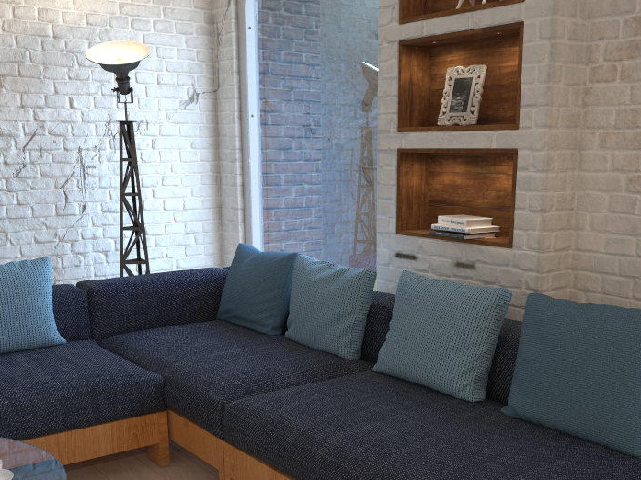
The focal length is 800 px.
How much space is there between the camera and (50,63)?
4.63 meters

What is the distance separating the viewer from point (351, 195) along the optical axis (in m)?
4.31

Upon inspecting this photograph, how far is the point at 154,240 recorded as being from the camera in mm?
5050

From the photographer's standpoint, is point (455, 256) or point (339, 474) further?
point (455, 256)

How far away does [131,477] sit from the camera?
10.2 ft

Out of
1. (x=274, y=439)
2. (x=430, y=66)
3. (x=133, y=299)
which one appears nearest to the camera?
(x=274, y=439)

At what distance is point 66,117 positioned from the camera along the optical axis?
4.69m

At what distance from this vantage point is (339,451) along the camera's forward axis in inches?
90.7

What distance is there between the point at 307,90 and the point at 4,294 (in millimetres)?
1998

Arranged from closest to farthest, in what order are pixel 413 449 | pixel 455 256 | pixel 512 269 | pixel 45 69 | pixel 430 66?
pixel 413 449 → pixel 512 269 → pixel 455 256 → pixel 430 66 → pixel 45 69

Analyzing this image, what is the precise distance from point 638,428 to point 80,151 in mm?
3593

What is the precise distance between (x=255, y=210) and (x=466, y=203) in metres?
1.90

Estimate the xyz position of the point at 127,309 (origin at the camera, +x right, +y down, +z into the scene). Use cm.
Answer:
(-93, 34, 389)

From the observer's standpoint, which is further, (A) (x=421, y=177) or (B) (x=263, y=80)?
(B) (x=263, y=80)

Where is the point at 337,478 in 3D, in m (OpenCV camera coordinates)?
(0.05, 0.68, 2.24)

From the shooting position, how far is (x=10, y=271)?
348 centimetres

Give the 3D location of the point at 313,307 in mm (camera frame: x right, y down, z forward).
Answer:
(-31, 291, 3443)

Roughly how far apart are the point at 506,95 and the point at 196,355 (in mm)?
1648

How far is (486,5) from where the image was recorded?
3.12m

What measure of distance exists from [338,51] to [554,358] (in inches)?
95.4

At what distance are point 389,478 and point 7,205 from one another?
10.5 ft

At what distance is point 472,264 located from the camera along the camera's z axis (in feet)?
10.6

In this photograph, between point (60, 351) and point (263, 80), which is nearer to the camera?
point (60, 351)
